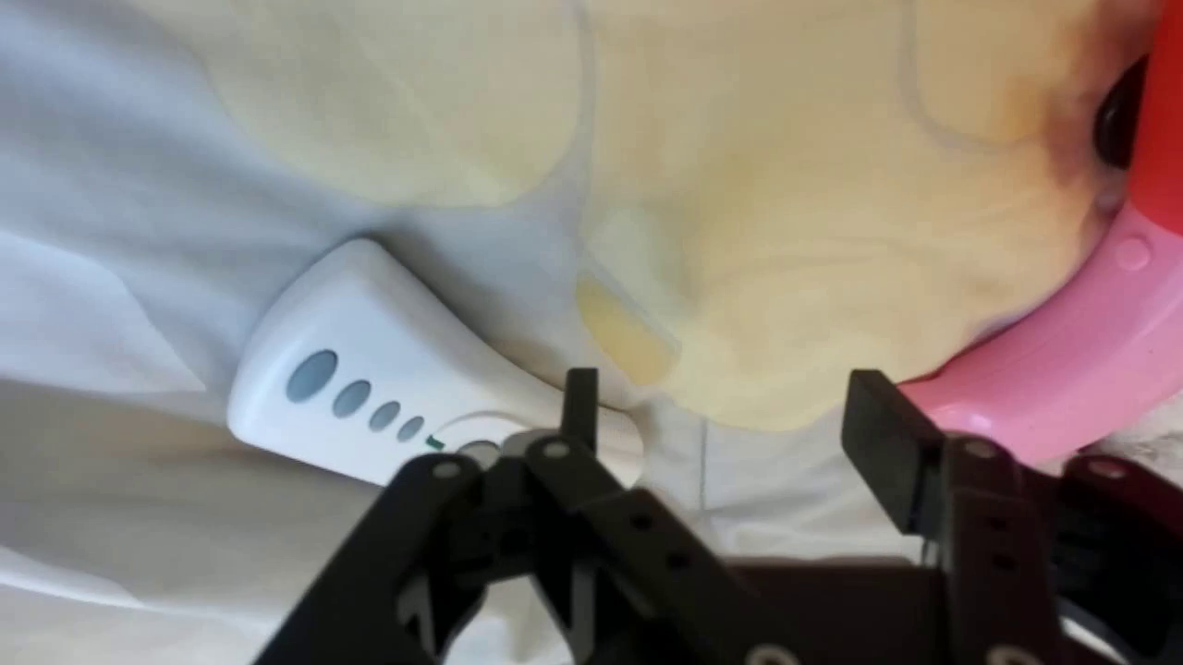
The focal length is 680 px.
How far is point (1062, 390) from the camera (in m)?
0.244
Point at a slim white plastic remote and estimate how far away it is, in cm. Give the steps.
Pixel: (408, 364)
Opposite edges: (330, 469), (454, 316)
Span in pixels = √((454 - 330)² + (469 - 316)²) = 197 px
Actual span ≈ 5.5 cm
Distance from the camera = focal length · actual span / span in pixels = 680 · 5.5 / 197 = 19.0 cm
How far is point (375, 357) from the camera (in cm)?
17.3
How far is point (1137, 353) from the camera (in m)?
0.234
